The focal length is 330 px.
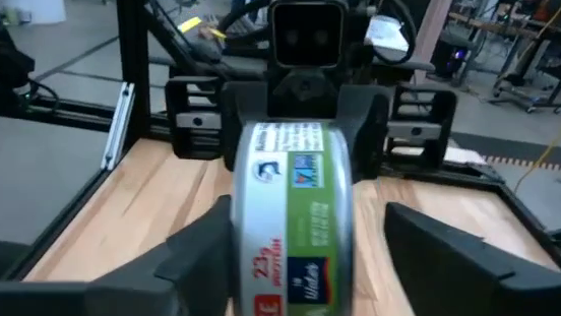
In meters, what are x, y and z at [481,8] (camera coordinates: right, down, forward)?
(2.818, -2.098, 4.569)

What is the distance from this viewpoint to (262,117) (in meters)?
0.199

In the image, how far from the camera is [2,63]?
558 millimetres

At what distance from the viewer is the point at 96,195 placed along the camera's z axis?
1.598ft

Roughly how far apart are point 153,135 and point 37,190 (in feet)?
4.524

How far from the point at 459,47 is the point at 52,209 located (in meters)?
5.329

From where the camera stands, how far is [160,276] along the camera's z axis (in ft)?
0.196

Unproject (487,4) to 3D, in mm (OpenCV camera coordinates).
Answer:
(2874, -2133, 4521)

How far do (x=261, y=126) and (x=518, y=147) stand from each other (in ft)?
12.581

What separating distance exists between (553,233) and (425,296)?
0.644 m

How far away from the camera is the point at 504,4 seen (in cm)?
440.7

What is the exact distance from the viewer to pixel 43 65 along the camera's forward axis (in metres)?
2.860

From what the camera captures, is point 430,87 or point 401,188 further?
point 401,188

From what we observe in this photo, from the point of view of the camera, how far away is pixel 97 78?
2785 millimetres

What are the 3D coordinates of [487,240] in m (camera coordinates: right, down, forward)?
(0.347, 0.138, 0.547)

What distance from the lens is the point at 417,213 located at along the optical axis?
0.094m

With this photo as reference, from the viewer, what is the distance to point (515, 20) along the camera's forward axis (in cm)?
423.6

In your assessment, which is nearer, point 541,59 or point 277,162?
point 277,162

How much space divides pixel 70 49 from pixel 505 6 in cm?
534.3

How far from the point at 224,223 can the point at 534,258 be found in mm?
629

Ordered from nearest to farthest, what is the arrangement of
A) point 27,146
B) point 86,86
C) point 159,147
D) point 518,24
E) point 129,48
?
1. point 129,48
2. point 159,147
3. point 27,146
4. point 86,86
5. point 518,24

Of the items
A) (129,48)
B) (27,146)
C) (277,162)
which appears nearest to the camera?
(277,162)
